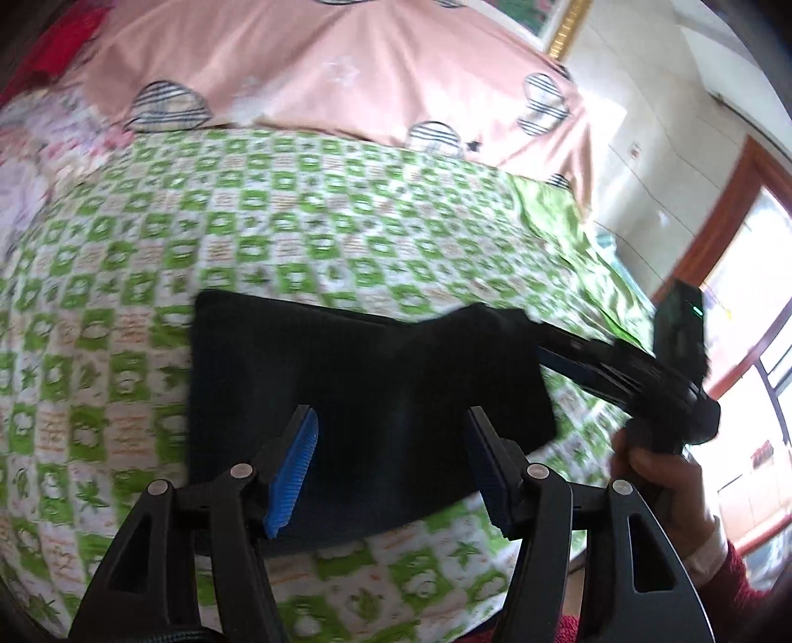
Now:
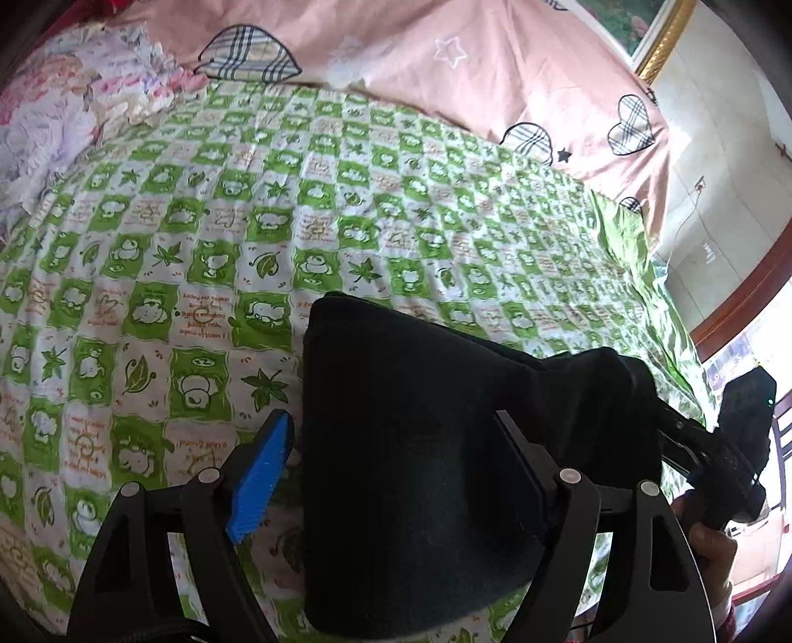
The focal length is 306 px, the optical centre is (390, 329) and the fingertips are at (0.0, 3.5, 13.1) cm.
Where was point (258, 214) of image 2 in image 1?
[173, 247]
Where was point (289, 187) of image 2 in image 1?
[198, 221]
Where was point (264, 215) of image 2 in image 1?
[177, 247]
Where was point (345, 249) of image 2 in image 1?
[240, 264]
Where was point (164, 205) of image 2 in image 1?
[103, 249]
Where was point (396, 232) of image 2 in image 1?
[287, 243]
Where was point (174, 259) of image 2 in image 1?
[112, 290]
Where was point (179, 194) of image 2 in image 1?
[115, 239]
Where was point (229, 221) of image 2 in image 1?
[152, 255]
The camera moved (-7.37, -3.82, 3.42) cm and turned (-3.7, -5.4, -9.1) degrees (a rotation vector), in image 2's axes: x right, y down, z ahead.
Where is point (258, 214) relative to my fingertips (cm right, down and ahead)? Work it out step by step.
Same point in image 1: (173, 247)
Lens distortion: too large to triangulate
Depth by eye: about 23.6 cm
Right of the camera: about -11.5 cm
Down from the camera: about -10.1 cm
From the fingertips = (right, down, depth) - fingertips = (-11.5, -10.1, 23.6) - (0.0, 3.5, 13.1) = (-11.5, -13.6, 10.5) cm
Between the fingers? no
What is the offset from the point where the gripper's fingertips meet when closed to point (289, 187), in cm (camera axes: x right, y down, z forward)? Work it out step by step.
Same point in image 1: (198, 221)
Lens distortion: too large to triangulate
Depth by eye: about 26.4 cm
Right of the camera: about -9.8 cm
Down from the camera: about -13.9 cm
From the fingertips = (right, down, depth) - fingertips = (-9.8, -13.9, 26.4) - (0.0, 3.5, 13.1) = (-9.8, -17.4, 13.3) cm
Between the fingers? no
